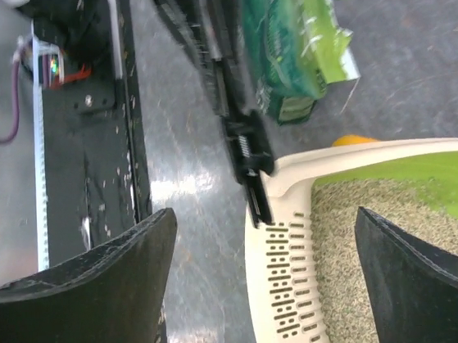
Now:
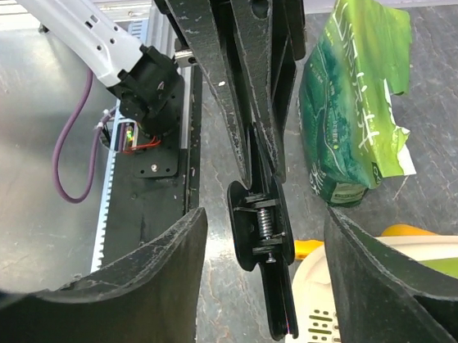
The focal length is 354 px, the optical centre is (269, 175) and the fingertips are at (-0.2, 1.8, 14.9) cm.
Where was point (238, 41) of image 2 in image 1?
out of view
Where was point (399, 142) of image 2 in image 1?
[341, 46]
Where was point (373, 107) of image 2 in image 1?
[313, 9]
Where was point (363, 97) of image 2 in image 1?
out of view
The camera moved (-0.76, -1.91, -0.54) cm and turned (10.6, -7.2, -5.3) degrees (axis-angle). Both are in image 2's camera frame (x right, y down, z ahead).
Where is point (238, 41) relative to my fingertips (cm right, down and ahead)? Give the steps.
Match in image 1: out of view, so can't triangulate
Depth by eye ≈ 15.5 cm
Right of the camera = (x − centre x) × depth / focal length = (238 − 269) × 15.5 / 354 = -1.4 cm
Down from the camera = (y − centre y) × depth / focal length = (41 − 175) × 15.5 / 354 = -5.9 cm
Offset = (right, down, depth) − fingertips = (-1.4, -5.9, 15.5) − (-0.2, 1.8, 14.9) = (-1.2, -7.7, 0.6) cm
Between the fingers? no
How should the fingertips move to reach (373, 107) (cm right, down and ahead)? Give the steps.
Match in image 1: (313, 9)
Lens distortion: small, but the shift is too small to rely on once the turn is undone
Depth by eye ≈ 35.1 cm
Right of the camera = (x − centre x) × depth / focal length = (373 − 269) × 35.1 / 354 = 10.3 cm
Down from the camera = (y − centre y) × depth / focal length = (107 − 175) × 35.1 / 354 = -6.7 cm
Offset = (right, down, depth) − fingertips = (10.3, -6.7, 35.1) − (-0.2, 1.8, 14.9) = (10.5, -8.5, 20.2) cm
Between the fingers? no
